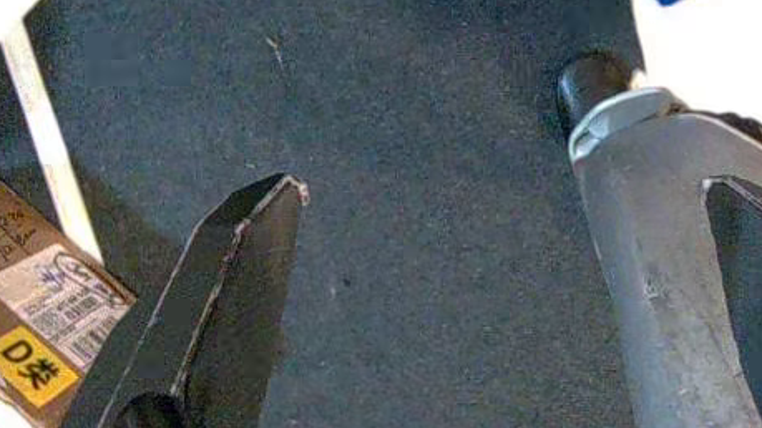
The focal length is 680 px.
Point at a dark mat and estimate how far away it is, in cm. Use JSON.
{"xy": [372, 48], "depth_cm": 65.0}
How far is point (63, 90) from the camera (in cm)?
71.3
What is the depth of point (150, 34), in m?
0.683
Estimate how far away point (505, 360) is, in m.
0.689
